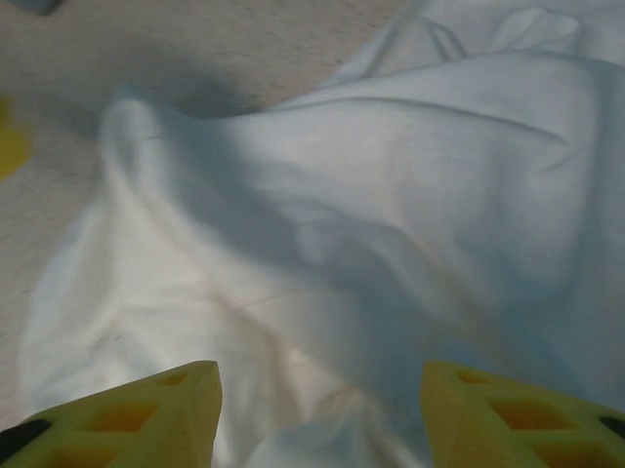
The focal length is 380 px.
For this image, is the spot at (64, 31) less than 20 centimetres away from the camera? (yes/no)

no

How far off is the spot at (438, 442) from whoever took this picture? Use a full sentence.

The spot at (438, 442) lies at roughly 8.2 centimetres from the camera.

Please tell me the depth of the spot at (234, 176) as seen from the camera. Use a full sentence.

The distance between the lens and the spot at (234, 176) is 19.2 centimetres.

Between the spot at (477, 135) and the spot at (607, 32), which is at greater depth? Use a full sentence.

For the spot at (477, 135) versus the spot at (607, 32), the deeper object is the spot at (607, 32).

